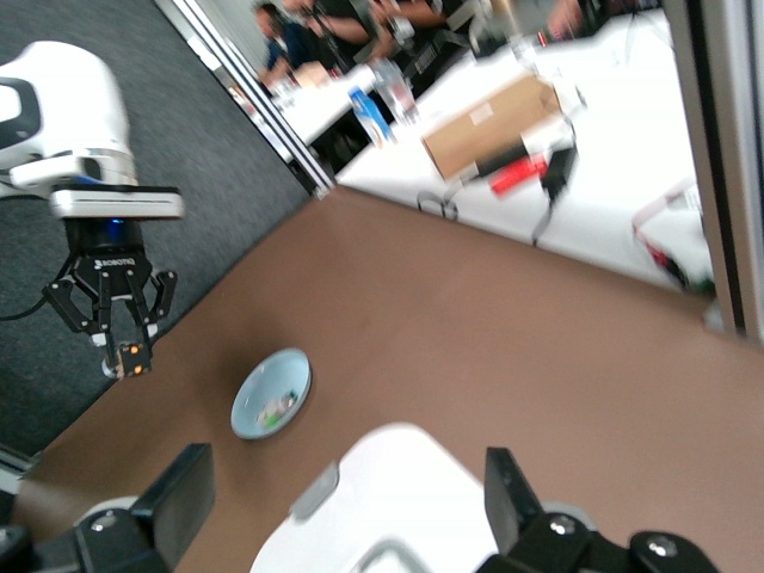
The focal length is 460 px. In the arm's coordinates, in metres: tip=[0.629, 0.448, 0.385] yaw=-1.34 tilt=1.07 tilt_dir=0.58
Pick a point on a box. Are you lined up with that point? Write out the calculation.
Box: pixel (406, 503)
Going straight down, the gripper lands: below the picture
Gap right in the picture ≈ -0.114 m
Gap up in the picture ≈ 0.098 m
Picture right, in the arm's axes = (cos(yaw), sin(yaw)) = (cos(-1.34), sin(-1.34)) = (0.229, -0.973)
Picture up, in the arm's axes = (-sin(yaw), cos(yaw)) = (0.973, 0.229)
Move = gap right · picture right + gap up · picture up = -0.114 · (0.229, -0.973) + 0.098 · (0.973, 0.229) = (0.069, 0.133) m
Goal = tip + move = (0.629, 0.448) + (0.069, 0.133) = (0.698, 0.581) m
Distance to move = √(0.069² + 0.133²) = 0.150 m
Lined up (within 0.02 m)? 0.150 ≥ 0.02, so no
